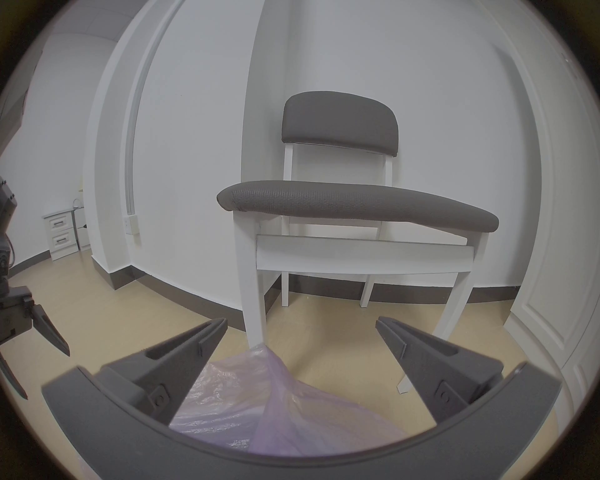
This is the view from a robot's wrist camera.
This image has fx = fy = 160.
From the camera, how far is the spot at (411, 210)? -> Its depth is about 5.1 in.
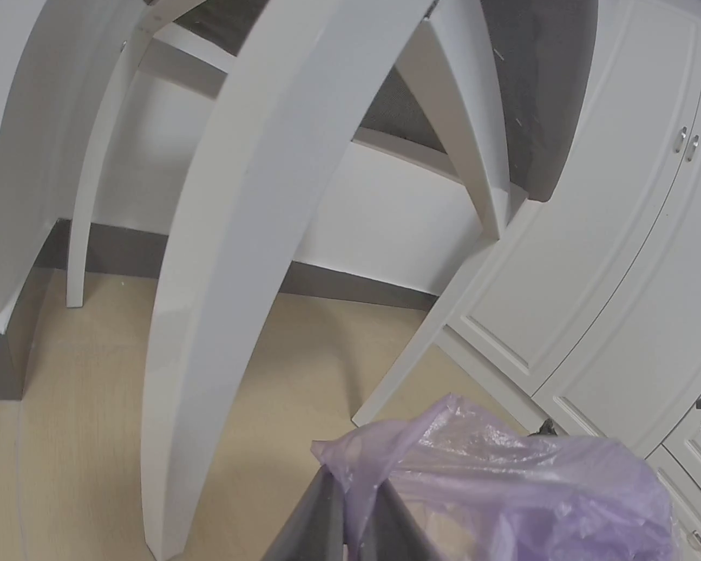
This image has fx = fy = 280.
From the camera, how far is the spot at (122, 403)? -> Its depth is about 9.6 in.
